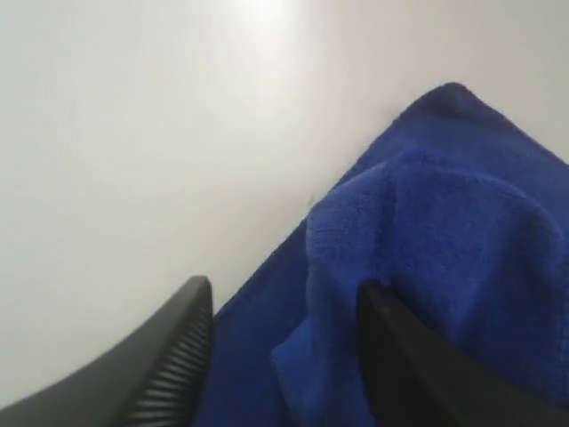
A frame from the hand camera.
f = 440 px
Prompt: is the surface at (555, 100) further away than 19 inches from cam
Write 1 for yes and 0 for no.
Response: 0

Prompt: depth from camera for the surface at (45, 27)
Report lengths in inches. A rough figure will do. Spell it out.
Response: eleven inches

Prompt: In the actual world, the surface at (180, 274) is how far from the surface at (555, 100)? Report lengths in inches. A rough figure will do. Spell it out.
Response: eight inches

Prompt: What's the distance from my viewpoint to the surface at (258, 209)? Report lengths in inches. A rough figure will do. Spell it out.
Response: eight inches

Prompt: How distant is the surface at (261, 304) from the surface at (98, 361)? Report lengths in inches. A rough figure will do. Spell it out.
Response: four inches

